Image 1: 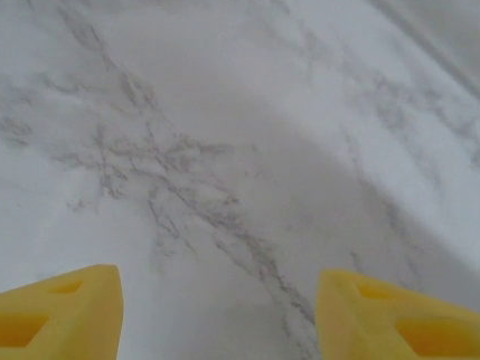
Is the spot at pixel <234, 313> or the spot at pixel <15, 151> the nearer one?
The spot at pixel <15, 151>
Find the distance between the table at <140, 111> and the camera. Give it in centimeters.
About 23.3cm
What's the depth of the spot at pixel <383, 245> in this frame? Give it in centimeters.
About 30.3cm
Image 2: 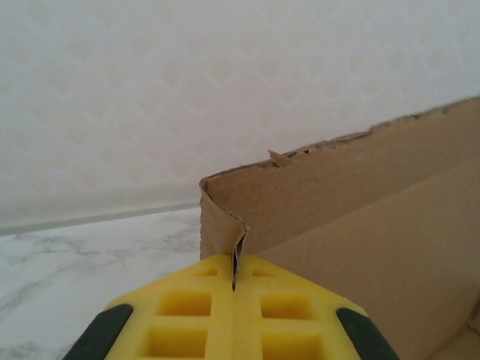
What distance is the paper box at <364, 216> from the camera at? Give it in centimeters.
About 15.0cm
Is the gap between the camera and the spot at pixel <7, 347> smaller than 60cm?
Yes
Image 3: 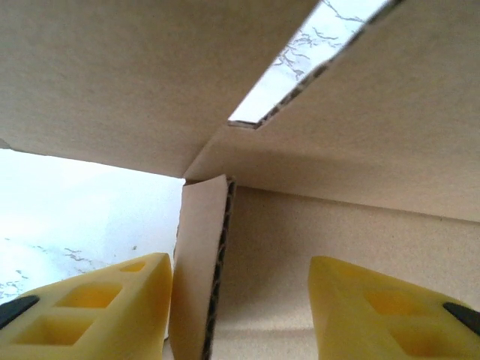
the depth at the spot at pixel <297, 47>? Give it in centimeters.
About 15.8cm
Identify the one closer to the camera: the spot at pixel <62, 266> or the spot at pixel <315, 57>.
The spot at pixel <62, 266>
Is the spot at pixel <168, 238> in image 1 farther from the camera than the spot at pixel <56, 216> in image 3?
Yes
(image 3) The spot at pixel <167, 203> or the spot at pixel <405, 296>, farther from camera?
The spot at pixel <167, 203>
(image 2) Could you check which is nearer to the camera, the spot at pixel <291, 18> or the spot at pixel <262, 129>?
The spot at pixel <291, 18>
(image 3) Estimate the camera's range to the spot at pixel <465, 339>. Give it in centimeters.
About 5.3cm
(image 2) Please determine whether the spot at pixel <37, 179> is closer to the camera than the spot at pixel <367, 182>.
No
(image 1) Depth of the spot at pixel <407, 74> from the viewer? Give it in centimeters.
About 34.4cm
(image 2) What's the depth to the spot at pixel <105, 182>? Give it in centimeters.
About 45.1cm
